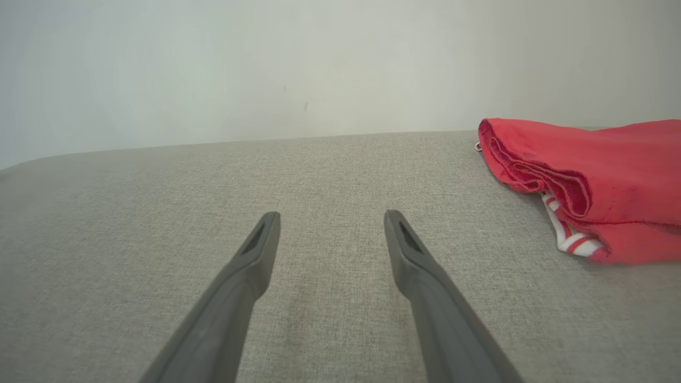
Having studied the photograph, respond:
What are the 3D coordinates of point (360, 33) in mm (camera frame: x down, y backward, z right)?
(-278, -403, 31)

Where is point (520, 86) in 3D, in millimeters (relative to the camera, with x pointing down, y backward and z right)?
(-203, -417, 292)

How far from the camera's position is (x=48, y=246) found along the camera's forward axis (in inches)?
7.77

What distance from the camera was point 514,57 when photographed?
0.396 metres

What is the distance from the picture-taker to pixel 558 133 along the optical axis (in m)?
0.219

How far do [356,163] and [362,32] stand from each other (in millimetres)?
270

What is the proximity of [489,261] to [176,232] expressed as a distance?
0.707 ft

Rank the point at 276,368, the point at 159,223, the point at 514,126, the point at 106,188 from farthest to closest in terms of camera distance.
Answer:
1. the point at 106,188
2. the point at 514,126
3. the point at 159,223
4. the point at 276,368

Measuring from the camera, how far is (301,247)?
171 millimetres

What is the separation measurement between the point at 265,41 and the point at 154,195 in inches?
12.81

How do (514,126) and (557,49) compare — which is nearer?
(514,126)

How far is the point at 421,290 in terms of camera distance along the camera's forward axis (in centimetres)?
7.6

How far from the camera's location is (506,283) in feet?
0.456

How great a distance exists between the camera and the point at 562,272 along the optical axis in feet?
0.461

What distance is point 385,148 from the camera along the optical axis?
29.0 centimetres

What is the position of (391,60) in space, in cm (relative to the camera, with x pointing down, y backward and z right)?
(-24.4, -42.0, 8.2)

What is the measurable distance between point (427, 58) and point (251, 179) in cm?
34.8

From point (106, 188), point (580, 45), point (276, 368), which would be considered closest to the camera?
point (276, 368)

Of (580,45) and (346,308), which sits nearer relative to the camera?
(346,308)

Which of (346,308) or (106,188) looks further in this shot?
(106,188)

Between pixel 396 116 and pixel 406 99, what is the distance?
0.032 m

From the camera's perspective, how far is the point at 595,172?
144 mm

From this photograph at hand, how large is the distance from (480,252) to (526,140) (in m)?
0.128
